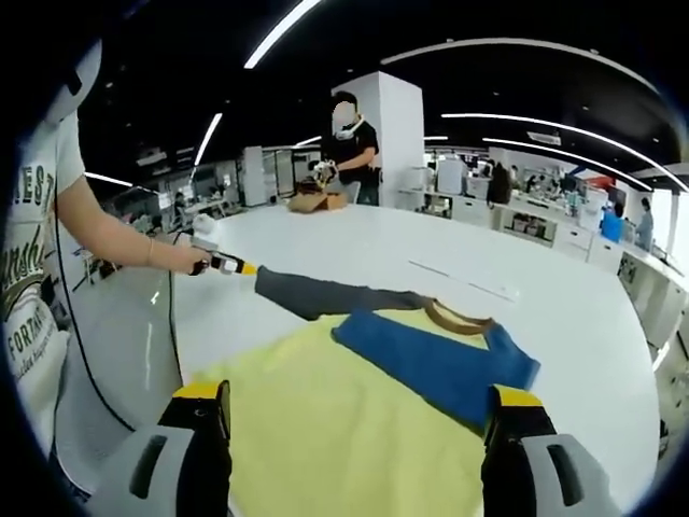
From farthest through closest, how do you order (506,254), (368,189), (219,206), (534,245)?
1. (219,206)
2. (368,189)
3. (534,245)
4. (506,254)

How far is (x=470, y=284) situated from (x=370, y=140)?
1425mm

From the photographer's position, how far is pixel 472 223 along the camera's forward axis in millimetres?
2078

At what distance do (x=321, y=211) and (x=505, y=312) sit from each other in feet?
3.664

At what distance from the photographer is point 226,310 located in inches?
16.43

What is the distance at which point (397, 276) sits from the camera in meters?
0.520

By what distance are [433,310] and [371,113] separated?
3.129 m

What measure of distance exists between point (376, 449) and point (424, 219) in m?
1.007

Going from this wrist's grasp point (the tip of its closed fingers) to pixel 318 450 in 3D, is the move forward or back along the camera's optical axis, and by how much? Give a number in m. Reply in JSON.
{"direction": "forward", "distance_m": 0.052}

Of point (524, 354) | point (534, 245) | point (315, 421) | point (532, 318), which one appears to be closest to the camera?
point (315, 421)

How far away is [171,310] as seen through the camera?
425mm

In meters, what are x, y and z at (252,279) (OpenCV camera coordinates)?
(-0.255, 0.001, 0.536)

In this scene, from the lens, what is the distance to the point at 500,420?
2.43 inches

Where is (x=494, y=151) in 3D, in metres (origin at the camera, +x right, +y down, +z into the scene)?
(3.611, -3.281, 4.369)

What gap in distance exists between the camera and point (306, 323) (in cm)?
36.9

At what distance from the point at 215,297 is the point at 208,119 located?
4.809 m

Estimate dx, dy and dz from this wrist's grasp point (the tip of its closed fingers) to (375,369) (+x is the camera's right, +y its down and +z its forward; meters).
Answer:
(0.015, 0.059, 0.144)

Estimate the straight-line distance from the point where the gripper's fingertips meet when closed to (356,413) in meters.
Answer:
0.129

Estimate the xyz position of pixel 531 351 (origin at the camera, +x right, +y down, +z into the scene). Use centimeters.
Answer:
(28.1, 11.5, 26.8)

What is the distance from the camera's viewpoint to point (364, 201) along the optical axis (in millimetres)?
1619

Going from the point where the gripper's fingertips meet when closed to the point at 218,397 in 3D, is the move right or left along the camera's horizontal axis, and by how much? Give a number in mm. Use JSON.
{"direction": "left", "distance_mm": 72}

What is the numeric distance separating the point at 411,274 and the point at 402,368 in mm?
301

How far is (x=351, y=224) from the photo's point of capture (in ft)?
3.187

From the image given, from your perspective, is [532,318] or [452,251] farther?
[452,251]

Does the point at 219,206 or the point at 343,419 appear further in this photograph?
the point at 219,206

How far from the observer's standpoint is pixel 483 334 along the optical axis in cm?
31.4

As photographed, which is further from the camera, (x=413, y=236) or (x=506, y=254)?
(x=413, y=236)
